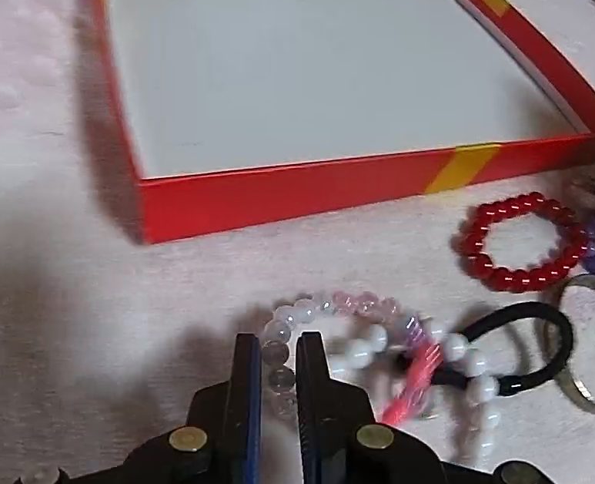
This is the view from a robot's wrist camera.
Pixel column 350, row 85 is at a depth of 21.9 cm.
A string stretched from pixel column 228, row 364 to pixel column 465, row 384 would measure 7.7 cm.
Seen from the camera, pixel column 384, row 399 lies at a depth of 13.9 cm.
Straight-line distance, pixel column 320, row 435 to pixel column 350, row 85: 17.8 cm.
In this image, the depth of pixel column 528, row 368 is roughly 15.7 cm.
